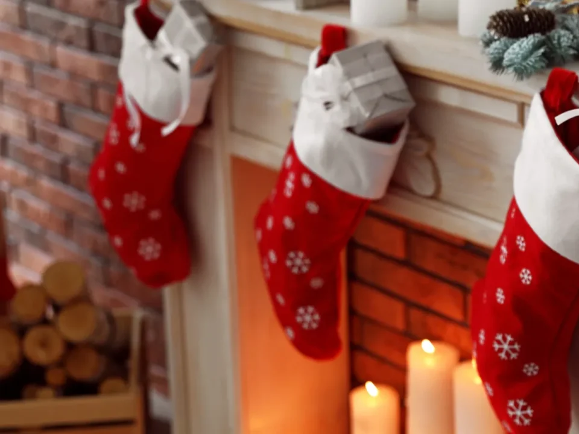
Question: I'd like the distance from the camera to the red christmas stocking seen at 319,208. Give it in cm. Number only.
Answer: 198.4

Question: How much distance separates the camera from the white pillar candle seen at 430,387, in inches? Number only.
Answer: 88.3

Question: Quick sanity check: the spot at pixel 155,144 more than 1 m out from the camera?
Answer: yes

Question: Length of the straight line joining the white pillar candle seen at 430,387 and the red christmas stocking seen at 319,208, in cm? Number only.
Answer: 38.6

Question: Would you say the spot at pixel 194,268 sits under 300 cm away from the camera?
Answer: yes

